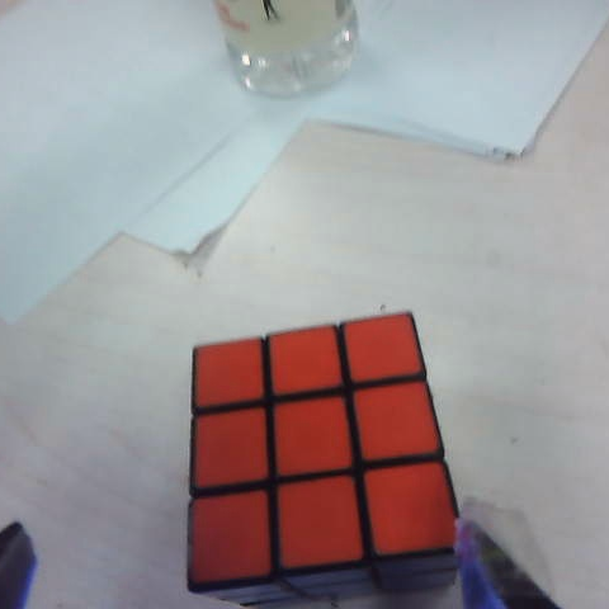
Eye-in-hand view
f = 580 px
I need to point straight at the bottle. How much left/right, how much up/down? Answer: Right by 0.002 m, up by 0.044 m
How far does the hand have to reach forward to get level with the bottle? Answer: Approx. 0.215 m
